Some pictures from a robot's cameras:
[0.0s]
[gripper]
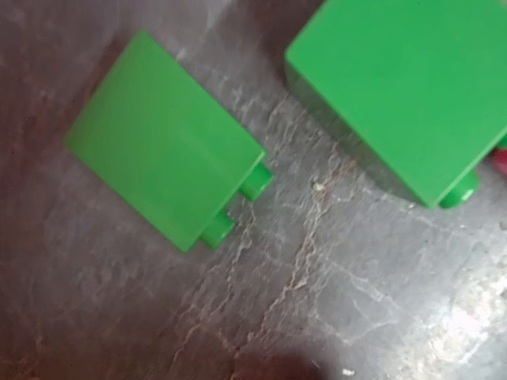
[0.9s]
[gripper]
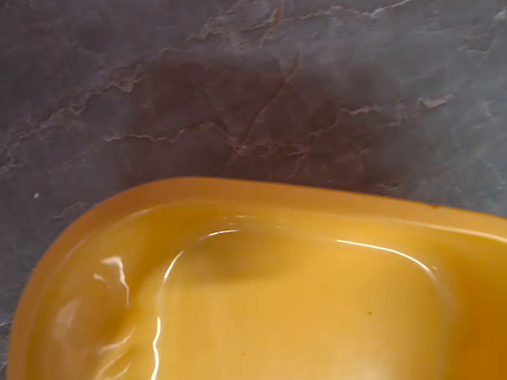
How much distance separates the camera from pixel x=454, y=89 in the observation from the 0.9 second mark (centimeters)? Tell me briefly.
The depth is 14.3 cm.

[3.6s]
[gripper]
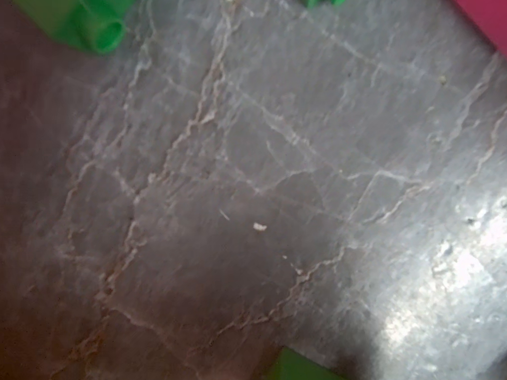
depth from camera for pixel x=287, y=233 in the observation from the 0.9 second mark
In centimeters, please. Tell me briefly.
Somewhere near 14.2 cm.

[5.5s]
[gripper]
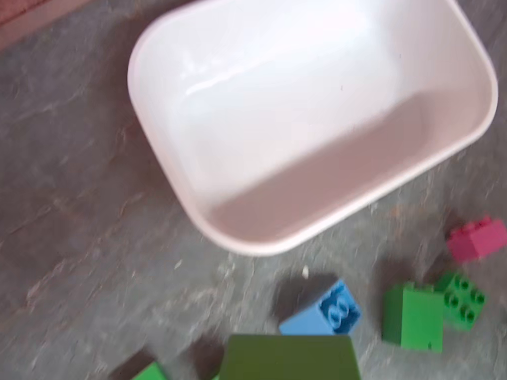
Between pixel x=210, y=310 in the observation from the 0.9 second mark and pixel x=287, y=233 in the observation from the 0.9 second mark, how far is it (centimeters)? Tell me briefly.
It's about 4.6 cm.

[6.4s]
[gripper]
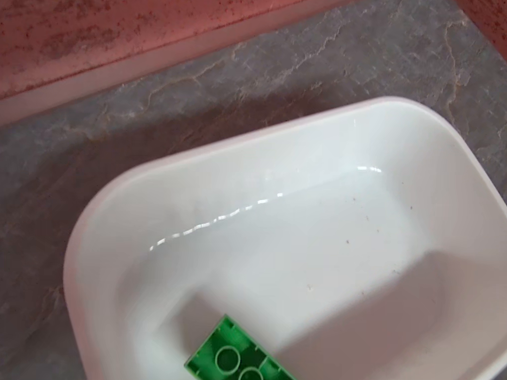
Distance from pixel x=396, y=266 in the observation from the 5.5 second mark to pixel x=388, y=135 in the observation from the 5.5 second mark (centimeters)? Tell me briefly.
Around 10.8 cm.

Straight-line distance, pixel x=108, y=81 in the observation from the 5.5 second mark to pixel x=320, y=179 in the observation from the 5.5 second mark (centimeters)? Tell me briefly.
Roughly 18.8 cm.

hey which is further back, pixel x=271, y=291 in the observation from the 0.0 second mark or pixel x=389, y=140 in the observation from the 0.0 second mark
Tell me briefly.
I'd go with pixel x=271, y=291 in the observation from the 0.0 second mark.

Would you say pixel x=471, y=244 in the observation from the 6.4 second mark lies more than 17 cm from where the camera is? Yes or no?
yes

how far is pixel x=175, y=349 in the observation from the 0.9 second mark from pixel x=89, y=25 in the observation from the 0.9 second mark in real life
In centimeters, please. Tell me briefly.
Looks like 13.5 cm.

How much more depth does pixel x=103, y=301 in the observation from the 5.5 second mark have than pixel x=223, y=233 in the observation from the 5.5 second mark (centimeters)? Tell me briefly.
Close to 4.3 cm.

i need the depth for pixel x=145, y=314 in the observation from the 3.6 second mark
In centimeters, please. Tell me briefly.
Approximately 10.4 cm.

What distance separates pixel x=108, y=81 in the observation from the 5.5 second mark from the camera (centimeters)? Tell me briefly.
Its depth is about 29.8 cm.

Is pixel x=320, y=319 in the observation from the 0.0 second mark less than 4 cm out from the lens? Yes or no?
no

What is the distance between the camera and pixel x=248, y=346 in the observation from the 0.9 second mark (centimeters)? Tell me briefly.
Depth: 14.2 cm.

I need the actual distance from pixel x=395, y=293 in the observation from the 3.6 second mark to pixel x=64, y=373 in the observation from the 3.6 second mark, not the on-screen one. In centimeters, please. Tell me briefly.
Close to 10.8 cm.

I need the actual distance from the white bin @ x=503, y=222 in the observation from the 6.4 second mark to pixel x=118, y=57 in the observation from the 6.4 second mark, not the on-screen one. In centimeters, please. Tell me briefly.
Around 30.7 cm, point to point.

